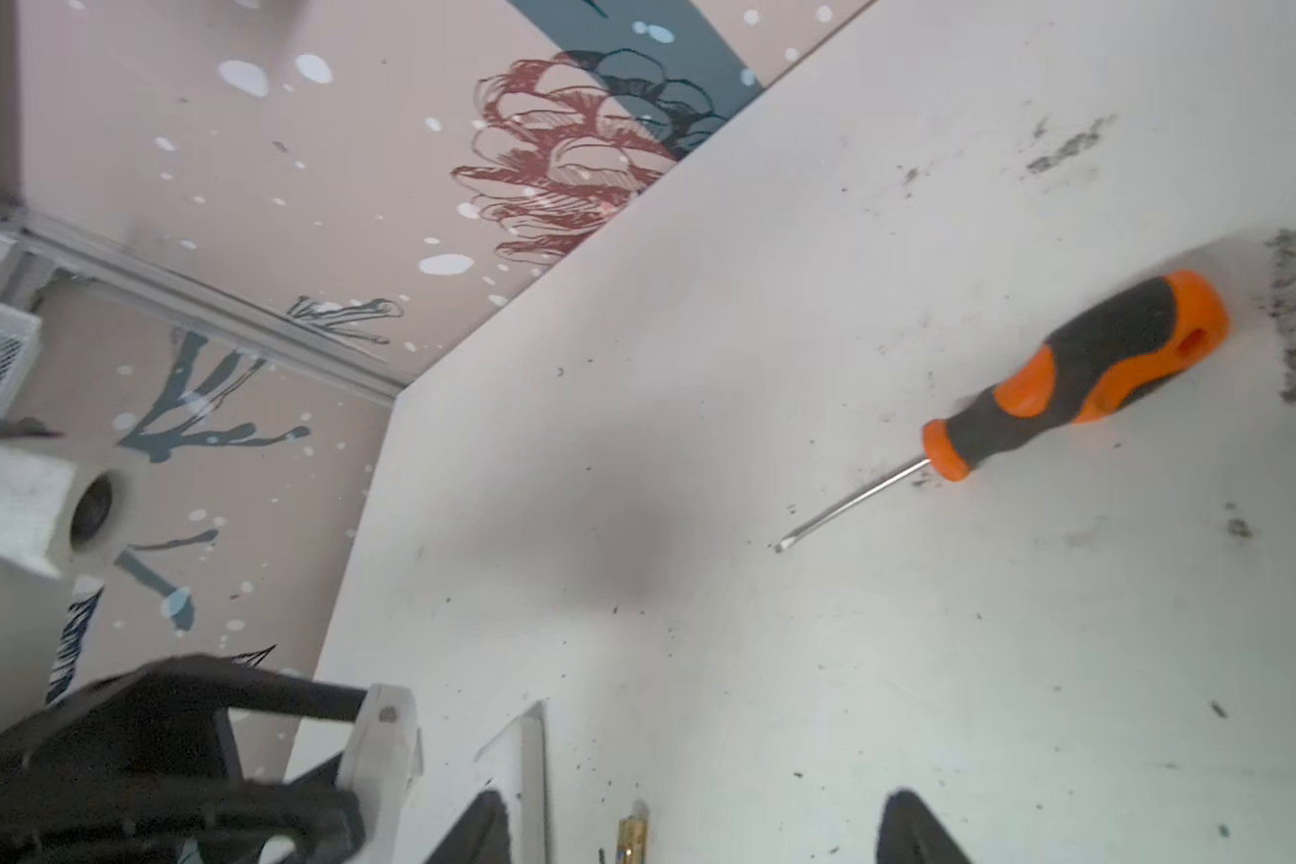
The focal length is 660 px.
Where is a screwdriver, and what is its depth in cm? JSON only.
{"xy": [1154, 330], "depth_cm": 16.1}
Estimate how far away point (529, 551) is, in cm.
42.2
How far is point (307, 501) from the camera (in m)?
0.791
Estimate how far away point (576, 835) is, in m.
0.298
